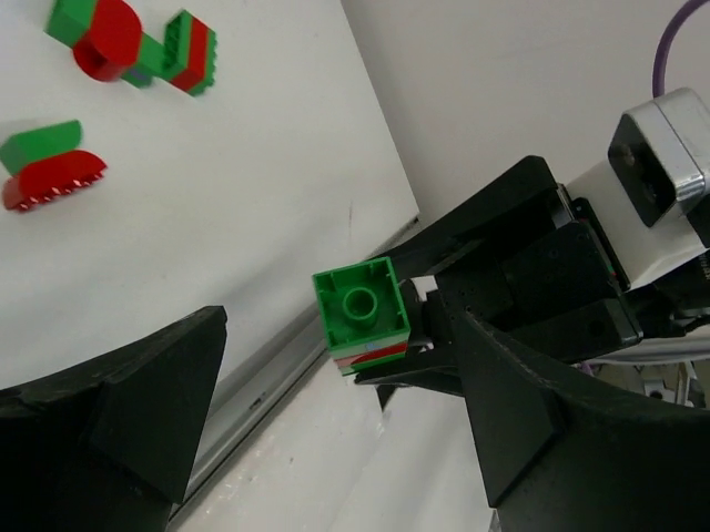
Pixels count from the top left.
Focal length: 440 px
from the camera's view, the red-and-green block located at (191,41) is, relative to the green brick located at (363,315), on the left.
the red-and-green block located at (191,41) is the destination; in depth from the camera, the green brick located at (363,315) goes farther
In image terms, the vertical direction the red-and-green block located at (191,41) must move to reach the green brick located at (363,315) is down.
